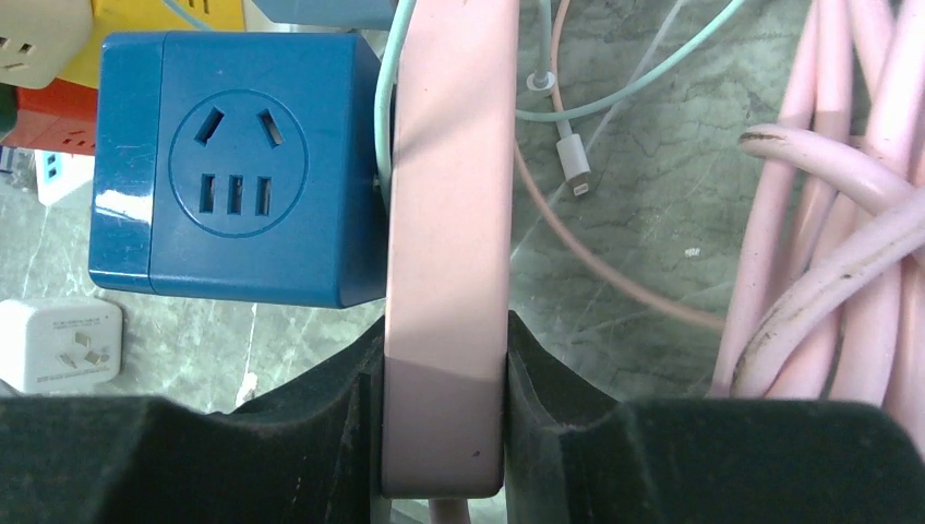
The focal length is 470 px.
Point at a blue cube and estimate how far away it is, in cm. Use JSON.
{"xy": [239, 210], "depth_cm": 10.5}
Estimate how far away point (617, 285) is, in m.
0.160
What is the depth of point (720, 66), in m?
0.144
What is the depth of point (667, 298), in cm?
15.2
